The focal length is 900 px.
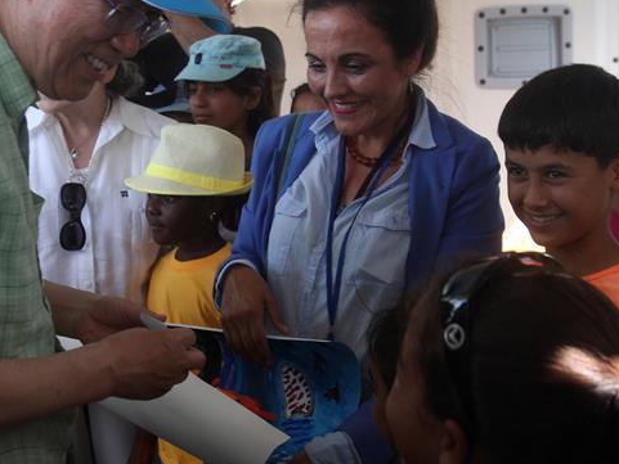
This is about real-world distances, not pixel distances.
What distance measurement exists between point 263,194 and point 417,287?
52cm

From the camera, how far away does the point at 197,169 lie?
2.52m

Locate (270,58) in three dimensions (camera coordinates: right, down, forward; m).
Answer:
(-0.16, -0.72, 3.70)

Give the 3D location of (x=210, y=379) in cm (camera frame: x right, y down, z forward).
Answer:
(-22, 33, 202)

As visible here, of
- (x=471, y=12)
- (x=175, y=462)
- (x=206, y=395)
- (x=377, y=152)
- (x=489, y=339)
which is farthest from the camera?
(x=471, y=12)

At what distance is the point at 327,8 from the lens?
191 centimetres

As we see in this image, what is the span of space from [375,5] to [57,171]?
1.28 m

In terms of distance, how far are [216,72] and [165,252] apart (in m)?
0.69

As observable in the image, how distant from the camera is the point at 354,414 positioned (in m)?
1.78

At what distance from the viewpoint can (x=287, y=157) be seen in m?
2.06

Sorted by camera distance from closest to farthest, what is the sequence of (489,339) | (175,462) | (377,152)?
(489,339)
(377,152)
(175,462)

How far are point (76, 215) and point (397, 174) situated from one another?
4.01 ft

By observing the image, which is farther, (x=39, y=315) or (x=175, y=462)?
(x=175, y=462)

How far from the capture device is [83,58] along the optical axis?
1339 millimetres

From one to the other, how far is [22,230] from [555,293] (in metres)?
0.72

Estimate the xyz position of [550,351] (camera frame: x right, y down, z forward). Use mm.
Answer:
(298, 148, 1143)

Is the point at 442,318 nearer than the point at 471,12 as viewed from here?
Yes

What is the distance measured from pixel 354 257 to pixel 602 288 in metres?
0.49

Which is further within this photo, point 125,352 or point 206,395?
point 206,395

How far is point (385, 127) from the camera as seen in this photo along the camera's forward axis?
6.48 ft

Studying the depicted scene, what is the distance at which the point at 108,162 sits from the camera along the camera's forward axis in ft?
9.11

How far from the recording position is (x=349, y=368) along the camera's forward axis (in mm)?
1833

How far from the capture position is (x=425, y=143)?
1.88m
